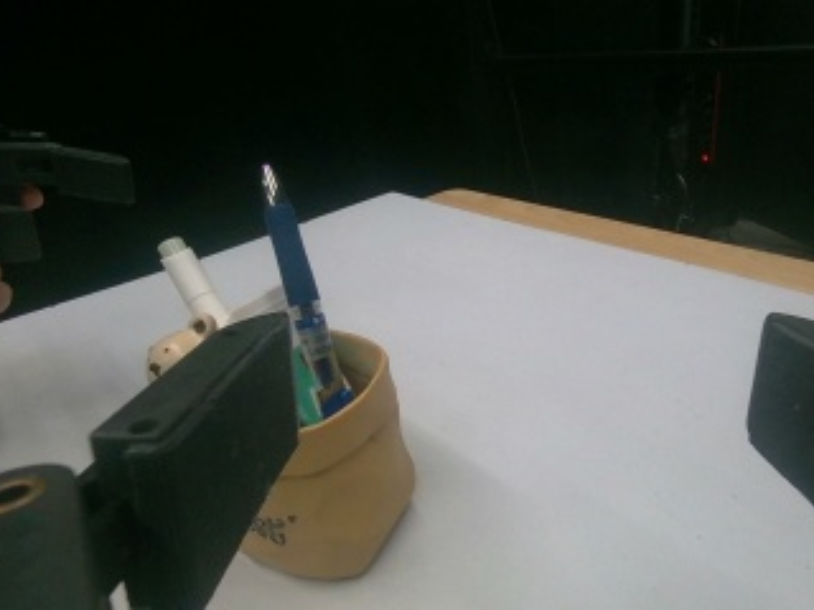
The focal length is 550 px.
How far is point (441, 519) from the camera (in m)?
0.240
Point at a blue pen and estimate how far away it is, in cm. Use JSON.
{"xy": [281, 222], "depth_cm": 20.7}
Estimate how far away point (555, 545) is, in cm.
22.3
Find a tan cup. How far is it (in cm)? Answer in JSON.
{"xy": [342, 491], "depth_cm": 19.9}
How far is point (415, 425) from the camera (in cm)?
29.8
